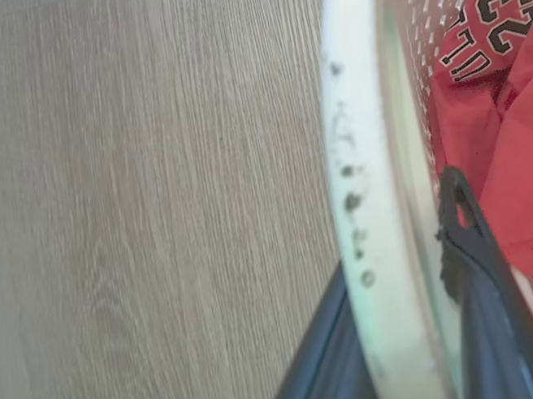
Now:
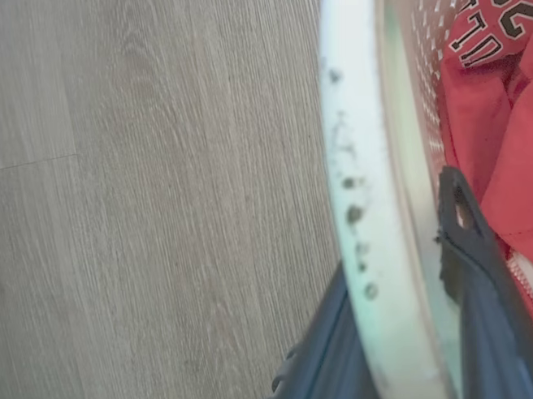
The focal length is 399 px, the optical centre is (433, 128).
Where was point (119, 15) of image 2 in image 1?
[88, 260]
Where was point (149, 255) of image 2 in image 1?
out of view
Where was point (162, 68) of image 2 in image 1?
[143, 331]
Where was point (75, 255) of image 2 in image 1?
out of view
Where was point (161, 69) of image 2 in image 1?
[141, 332]
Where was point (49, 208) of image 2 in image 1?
out of view
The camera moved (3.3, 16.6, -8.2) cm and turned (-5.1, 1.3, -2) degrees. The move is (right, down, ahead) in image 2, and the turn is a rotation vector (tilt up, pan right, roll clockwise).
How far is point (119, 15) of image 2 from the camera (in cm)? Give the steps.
Match in image 1: (88, 260)
Lens distortion: too large to triangulate
Depth by eye ≈ 35.8 cm
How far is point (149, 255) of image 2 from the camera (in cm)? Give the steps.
Match in image 1: out of view, so can't triangulate
Depth by eye ≈ 36.3 cm
